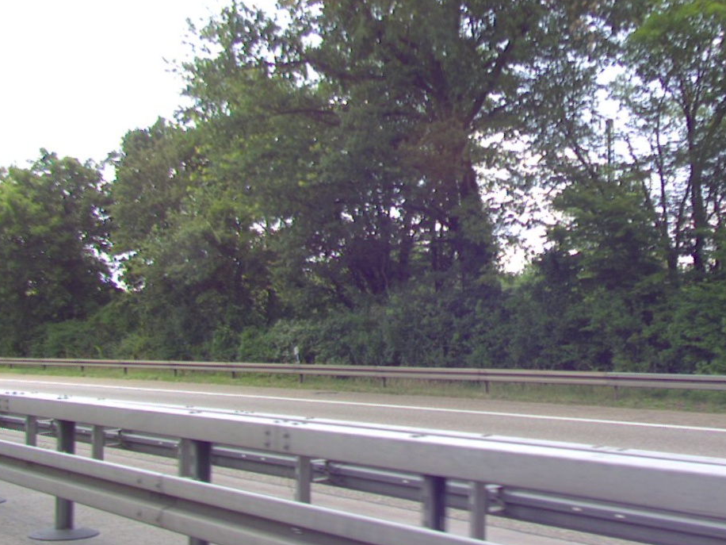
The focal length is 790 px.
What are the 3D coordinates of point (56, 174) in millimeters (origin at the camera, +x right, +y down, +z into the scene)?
(-17378, -5393, 48944)

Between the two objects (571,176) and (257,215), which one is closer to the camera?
(571,176)

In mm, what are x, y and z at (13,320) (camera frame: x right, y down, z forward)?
(-19641, 2783, 48314)

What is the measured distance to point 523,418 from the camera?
17.1 metres

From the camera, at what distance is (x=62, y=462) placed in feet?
43.1

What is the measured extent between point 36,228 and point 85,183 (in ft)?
15.5

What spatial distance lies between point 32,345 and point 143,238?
9865 millimetres

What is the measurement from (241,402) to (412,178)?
8285 millimetres

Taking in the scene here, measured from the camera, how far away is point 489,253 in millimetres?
23975

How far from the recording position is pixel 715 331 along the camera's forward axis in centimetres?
1865

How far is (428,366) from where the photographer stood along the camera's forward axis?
25.6 metres

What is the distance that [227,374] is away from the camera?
29794mm

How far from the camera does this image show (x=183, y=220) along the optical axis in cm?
4132

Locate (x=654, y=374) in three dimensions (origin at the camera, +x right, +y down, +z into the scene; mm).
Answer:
(7819, 2638, 20330)

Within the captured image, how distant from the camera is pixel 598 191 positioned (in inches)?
996

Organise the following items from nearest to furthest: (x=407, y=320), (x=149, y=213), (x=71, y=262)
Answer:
(x=407, y=320), (x=149, y=213), (x=71, y=262)

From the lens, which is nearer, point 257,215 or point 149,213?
point 257,215

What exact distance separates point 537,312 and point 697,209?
28.4ft

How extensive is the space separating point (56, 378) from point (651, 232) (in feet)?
101

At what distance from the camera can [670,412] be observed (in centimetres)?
1665

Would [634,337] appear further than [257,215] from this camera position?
No

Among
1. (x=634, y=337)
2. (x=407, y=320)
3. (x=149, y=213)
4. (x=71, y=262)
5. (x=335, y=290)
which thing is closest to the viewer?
(x=634, y=337)

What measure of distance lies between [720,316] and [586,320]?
399cm
